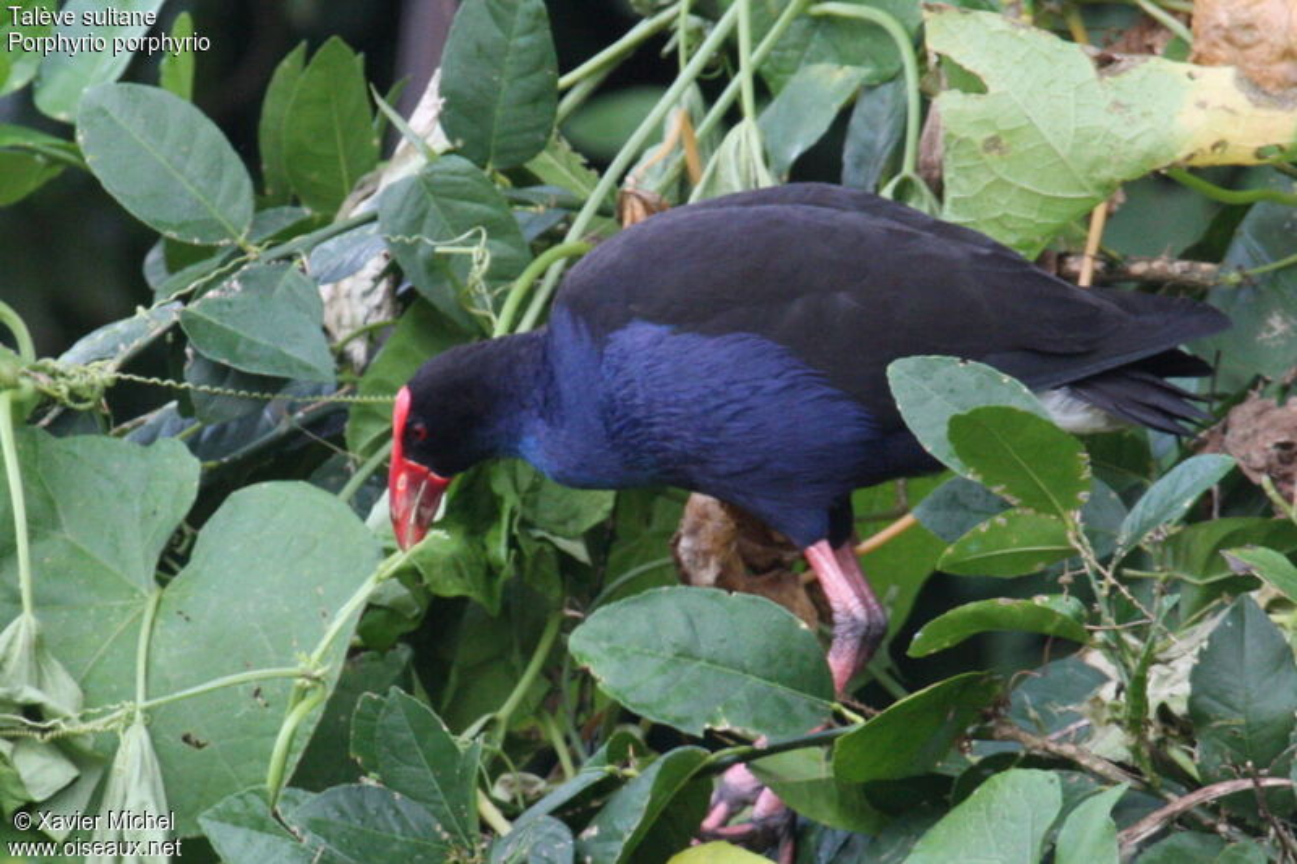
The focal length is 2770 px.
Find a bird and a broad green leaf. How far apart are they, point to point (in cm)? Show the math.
Bird: pixel (779, 365), depth ≈ 126.3 cm
Broad green leaf: pixel (707, 662), depth ≈ 102.1 cm
Offset across the image ≈ 12.1 cm
Depth offset = 126.3 - 102.1 = 24.2 cm
Straight-line distance = √(offset across the image² + depth offset²) = √(12.1² + 24.2²) = 27.1 cm
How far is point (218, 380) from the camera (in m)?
1.253
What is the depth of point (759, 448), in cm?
127.2
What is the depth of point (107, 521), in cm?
118.4
